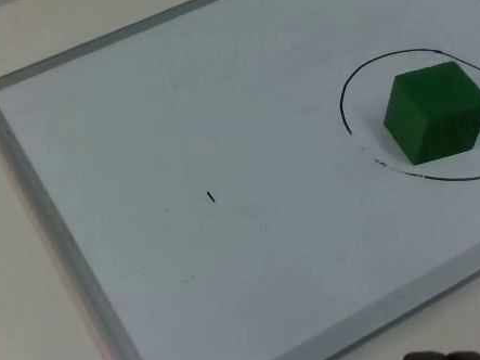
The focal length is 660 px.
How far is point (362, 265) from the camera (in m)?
0.458
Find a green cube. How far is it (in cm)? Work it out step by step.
Location: (438, 107)
Edge pixels: (425, 69), (448, 155)
Span in pixels = sqrt((448 - 425)**2 + (155 - 69)**2) = 89 px
True span ~ 6.7 cm
Distance from the camera = focal length * true span / span in pixels = 660 * 6.7 / 89 = 49.7 cm
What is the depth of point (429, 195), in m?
0.490
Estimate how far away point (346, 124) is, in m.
0.546
